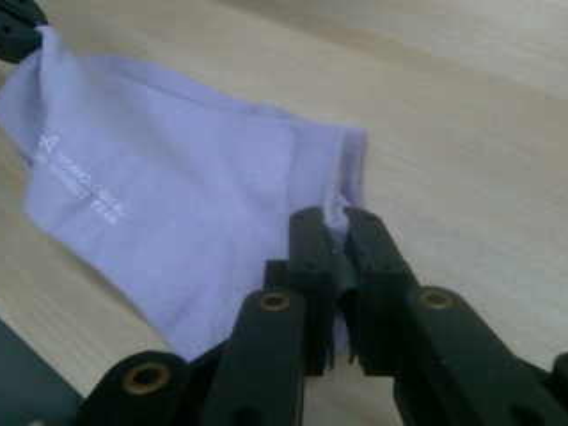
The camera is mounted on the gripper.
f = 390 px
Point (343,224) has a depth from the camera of 3.9 in.
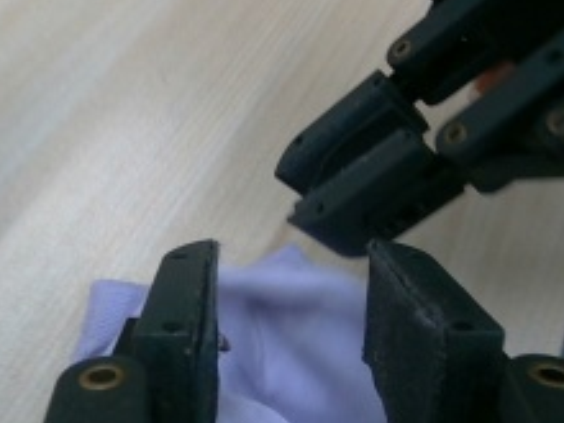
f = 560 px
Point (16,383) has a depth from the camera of 5.9 in.
